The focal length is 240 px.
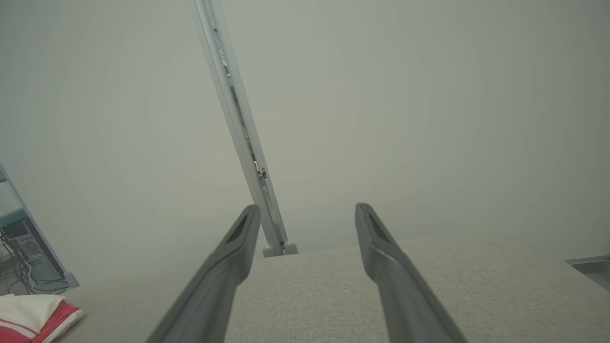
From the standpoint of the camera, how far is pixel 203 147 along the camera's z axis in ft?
2.269

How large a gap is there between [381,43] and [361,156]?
27.8cm

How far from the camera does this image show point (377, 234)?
0.087 metres

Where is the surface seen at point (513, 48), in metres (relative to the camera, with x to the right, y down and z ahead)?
(0.469, -0.271, 0.502)

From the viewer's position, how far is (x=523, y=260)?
1.059 feet

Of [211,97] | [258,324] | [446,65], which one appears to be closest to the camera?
[258,324]

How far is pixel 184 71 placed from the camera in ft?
2.078

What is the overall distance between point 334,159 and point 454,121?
0.312 meters

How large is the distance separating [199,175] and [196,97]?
8.99 inches

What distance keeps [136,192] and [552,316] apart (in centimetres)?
98.2

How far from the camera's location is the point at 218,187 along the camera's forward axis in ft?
2.371

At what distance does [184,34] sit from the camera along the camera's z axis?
605mm

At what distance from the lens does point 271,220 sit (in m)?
0.745

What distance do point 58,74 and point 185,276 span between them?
74.5cm

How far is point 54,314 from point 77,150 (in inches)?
22.62

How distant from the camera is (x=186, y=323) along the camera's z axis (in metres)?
0.056

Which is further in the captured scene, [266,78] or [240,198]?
[240,198]

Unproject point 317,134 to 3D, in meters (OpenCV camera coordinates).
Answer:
(0.036, -0.096, 0.641)

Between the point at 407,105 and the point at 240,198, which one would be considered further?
the point at 240,198

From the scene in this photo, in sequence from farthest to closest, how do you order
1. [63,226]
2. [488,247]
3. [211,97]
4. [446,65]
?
[63,226] > [211,97] > [446,65] > [488,247]

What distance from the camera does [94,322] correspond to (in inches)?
15.21

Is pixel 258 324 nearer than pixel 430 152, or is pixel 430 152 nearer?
pixel 258 324

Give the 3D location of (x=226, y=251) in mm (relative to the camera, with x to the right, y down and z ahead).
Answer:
(-26, 27, 78)
